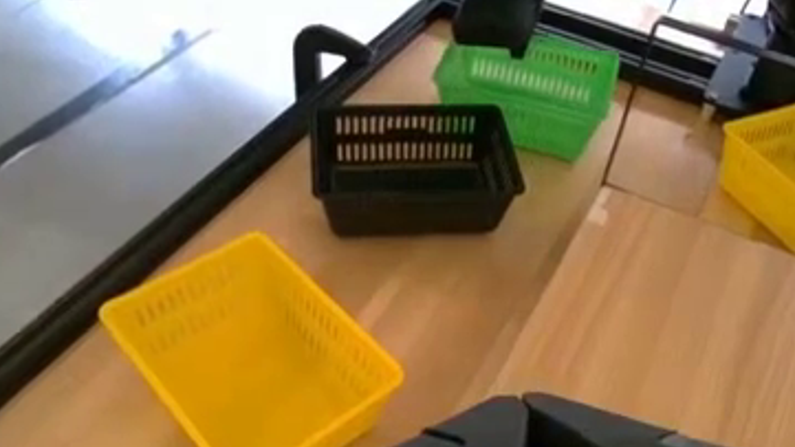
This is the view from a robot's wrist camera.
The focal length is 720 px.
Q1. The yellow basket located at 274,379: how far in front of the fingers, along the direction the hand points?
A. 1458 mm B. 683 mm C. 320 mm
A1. C

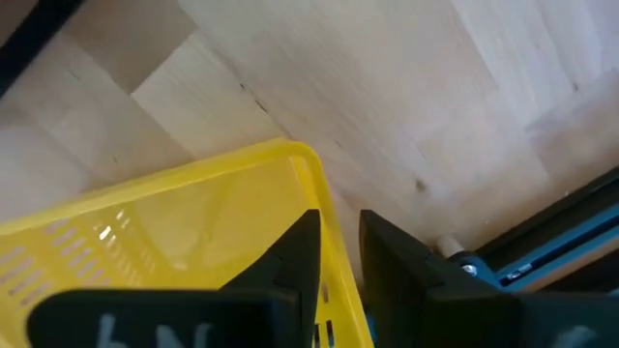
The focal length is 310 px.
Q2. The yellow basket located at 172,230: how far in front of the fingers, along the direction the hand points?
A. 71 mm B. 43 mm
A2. B

